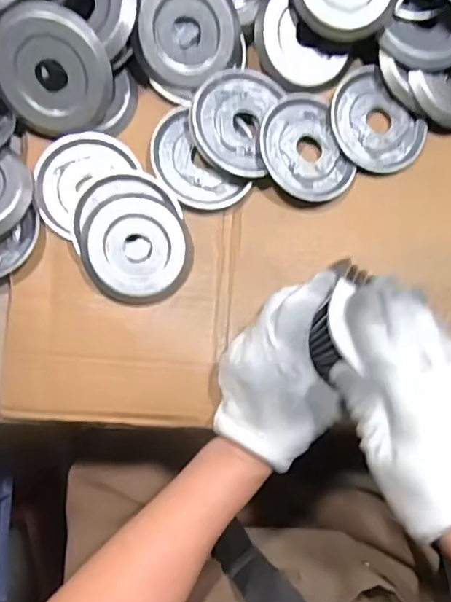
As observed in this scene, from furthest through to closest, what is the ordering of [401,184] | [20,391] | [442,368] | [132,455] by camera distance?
1. [132,455]
2. [401,184]
3. [20,391]
4. [442,368]

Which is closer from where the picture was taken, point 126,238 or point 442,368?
point 442,368

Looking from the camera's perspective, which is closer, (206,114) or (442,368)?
(442,368)

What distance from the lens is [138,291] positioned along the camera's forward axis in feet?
1.404

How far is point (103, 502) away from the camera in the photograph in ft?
1.697

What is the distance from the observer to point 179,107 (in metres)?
0.458

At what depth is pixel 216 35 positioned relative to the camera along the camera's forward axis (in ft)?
1.484

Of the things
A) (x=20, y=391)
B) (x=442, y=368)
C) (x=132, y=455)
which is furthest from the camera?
(x=132, y=455)

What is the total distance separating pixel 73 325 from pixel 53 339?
0.064ft

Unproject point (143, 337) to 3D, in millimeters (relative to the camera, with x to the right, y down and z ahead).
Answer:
(-67, 31, 430)

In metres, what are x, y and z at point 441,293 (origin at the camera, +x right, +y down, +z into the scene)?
(0.187, -0.006, 0.443)

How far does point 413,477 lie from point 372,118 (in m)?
0.311

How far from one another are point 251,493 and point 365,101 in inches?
13.33

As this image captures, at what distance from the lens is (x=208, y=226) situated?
44.8 cm

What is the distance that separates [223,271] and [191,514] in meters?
0.200

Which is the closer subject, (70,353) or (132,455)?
(70,353)

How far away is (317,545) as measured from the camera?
17.95 inches

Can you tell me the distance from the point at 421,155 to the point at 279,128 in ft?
0.426

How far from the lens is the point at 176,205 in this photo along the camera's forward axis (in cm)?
44.2

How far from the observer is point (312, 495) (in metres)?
0.497

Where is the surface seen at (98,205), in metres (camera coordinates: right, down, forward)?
(-0.099, -0.073, 0.432)

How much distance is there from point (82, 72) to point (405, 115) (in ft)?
0.874

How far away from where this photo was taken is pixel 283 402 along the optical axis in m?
0.359
